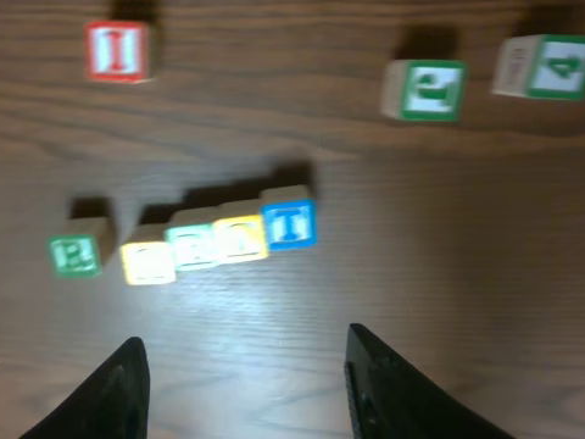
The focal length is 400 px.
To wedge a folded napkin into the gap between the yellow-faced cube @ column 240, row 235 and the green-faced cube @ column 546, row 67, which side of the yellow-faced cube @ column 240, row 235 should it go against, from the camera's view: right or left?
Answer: right
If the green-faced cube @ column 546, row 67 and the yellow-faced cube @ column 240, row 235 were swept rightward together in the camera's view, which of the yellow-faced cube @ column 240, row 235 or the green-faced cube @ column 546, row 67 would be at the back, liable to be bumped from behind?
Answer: the yellow-faced cube
